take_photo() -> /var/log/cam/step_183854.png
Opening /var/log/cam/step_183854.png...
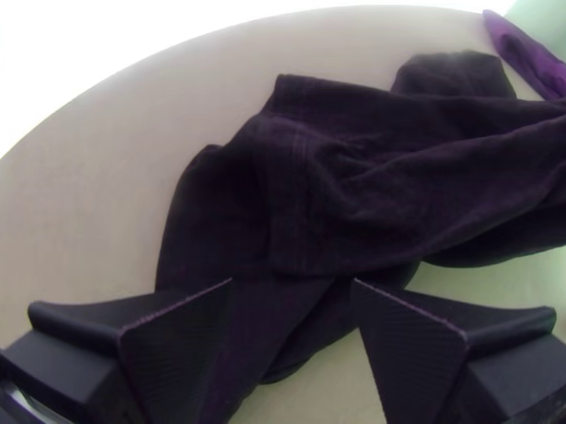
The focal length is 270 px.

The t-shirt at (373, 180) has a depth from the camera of 17.0cm.
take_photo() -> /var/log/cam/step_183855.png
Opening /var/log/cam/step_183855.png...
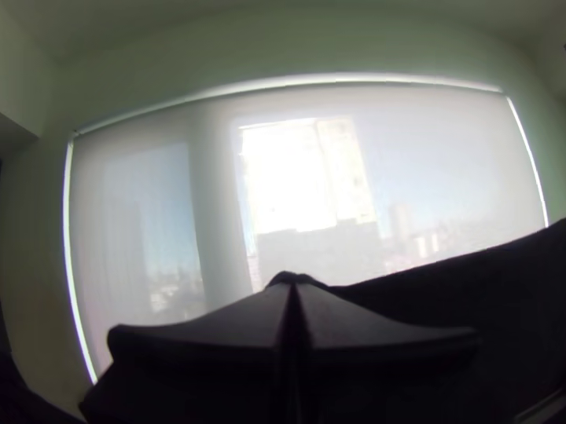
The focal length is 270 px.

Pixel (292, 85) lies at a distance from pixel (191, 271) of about 65.5cm.
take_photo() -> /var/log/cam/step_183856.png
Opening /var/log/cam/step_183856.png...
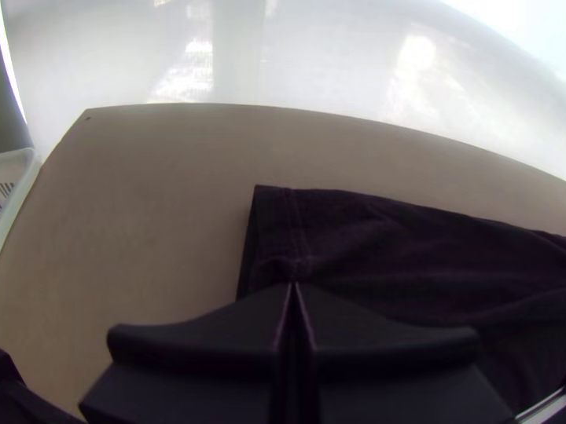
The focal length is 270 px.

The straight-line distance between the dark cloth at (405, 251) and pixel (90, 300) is 24.1cm.
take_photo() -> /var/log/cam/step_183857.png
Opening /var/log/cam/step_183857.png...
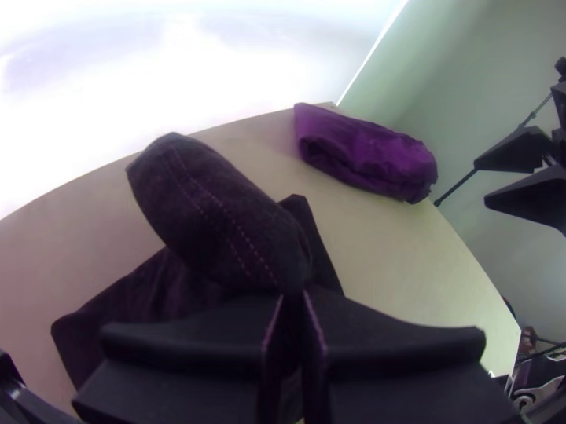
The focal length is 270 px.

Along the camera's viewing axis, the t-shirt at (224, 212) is 10.1cm out.
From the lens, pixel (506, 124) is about 113.4cm away.
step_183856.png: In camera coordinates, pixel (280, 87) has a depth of 40.4cm.
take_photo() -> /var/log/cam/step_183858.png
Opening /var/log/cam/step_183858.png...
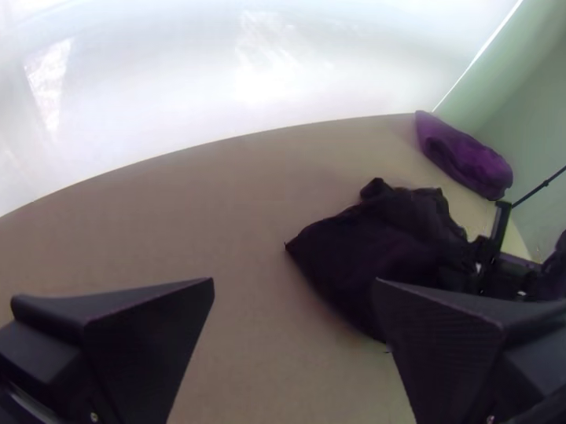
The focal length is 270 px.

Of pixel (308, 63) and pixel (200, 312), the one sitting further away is pixel (308, 63).
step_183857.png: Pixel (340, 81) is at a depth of 78.7cm.
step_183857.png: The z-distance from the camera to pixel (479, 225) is 147.3cm.
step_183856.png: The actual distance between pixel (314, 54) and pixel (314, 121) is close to 15.0cm.
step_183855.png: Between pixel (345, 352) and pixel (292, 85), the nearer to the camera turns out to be pixel (345, 352).
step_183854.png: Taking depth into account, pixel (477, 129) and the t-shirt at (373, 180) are 11.7cm apart.
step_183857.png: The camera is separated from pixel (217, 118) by 56.8cm.
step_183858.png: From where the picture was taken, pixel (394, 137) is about 52.3cm away.
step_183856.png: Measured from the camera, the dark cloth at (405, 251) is 20.0cm away.
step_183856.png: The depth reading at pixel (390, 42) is 32.8cm.
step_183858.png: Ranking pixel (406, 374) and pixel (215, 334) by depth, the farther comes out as pixel (215, 334).
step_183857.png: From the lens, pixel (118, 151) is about 43.1cm away.
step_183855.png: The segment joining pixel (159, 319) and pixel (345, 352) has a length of 79.3cm.
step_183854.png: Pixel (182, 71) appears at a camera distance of 23.6cm.
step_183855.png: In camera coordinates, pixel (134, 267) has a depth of 71.0cm.
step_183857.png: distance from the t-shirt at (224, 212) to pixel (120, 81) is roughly 38.4cm
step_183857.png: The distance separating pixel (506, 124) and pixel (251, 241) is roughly 176.7cm.
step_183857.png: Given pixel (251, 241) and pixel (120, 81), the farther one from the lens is pixel (120, 81).
